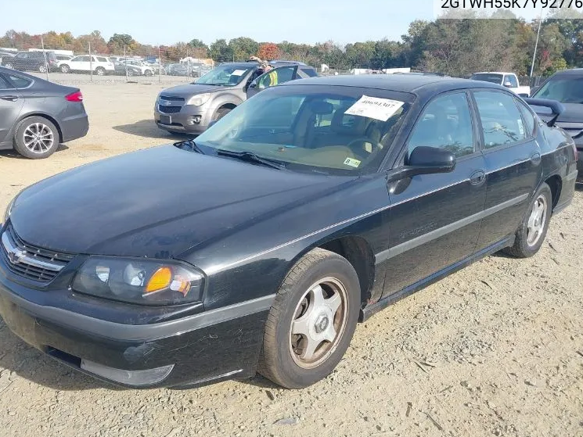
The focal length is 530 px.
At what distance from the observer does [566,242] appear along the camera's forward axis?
5385 mm

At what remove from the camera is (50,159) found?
8.27 meters

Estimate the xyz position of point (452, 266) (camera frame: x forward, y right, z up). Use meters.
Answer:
(3.79, 1.15, -0.34)

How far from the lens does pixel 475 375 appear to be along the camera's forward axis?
298 centimetres

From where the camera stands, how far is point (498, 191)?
13.0 ft

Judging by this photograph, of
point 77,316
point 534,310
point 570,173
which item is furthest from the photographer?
point 570,173

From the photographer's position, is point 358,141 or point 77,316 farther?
point 358,141

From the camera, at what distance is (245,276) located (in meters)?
2.37

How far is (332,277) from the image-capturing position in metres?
2.76

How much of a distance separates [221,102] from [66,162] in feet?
11.8

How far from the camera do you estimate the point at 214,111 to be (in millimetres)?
10510

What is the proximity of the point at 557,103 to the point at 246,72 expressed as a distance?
7078 mm

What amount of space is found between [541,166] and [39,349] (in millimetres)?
4046

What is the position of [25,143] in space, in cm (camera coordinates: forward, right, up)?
(807, -406, 115)

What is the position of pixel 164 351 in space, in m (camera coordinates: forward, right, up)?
(2.23, -0.54, -0.56)

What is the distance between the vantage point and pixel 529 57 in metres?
51.1

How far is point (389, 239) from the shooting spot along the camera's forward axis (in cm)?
308

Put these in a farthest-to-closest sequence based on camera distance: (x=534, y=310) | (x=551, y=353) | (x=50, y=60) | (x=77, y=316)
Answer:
(x=50, y=60) > (x=534, y=310) > (x=551, y=353) > (x=77, y=316)

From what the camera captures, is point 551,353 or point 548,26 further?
point 548,26

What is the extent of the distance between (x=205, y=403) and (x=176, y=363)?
0.47 metres

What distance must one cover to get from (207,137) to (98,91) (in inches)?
839

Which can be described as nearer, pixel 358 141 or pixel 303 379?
pixel 303 379

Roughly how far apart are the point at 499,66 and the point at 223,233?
45565 millimetres
